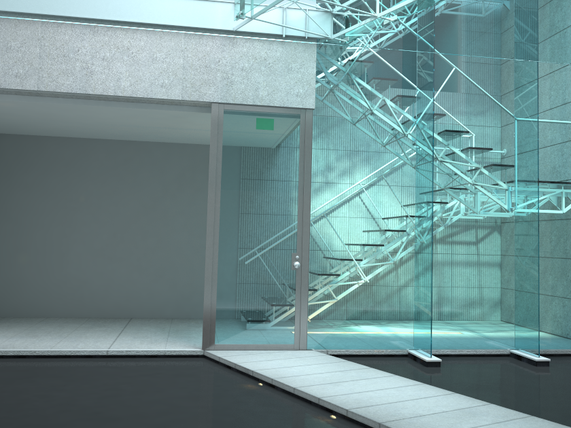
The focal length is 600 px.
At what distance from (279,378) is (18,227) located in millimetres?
4019

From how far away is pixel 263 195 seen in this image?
508 cm

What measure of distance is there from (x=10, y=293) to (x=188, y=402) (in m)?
3.88

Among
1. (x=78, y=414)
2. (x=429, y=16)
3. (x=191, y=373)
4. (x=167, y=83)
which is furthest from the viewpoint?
(x=167, y=83)

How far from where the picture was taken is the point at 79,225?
6.75 m

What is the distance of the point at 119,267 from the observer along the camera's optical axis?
268 inches

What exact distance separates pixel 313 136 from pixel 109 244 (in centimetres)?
292

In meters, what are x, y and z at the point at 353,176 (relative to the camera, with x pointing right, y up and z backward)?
(0.59, 0.32, -5.21)

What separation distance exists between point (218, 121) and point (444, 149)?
2.01 meters

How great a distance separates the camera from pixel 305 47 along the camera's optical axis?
5164mm

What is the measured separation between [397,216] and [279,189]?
106cm

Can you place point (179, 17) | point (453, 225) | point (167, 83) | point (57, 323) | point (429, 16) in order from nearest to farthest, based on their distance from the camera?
point (179, 17) → point (429, 16) → point (167, 83) → point (453, 225) → point (57, 323)

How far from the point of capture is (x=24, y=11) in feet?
6.19

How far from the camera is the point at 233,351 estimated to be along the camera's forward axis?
4914mm

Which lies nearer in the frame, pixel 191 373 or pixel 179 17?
pixel 179 17

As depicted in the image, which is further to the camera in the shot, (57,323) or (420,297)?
(57,323)

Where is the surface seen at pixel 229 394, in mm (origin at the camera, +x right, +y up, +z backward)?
(-348, -1121, -3790)

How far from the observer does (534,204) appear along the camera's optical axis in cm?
510

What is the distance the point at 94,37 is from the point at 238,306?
2.49m

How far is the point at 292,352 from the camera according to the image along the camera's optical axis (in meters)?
4.92

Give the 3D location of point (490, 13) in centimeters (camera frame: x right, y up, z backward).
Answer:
(74, 72, -214)

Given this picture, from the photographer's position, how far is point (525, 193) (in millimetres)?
5244

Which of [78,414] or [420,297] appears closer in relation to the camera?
[78,414]
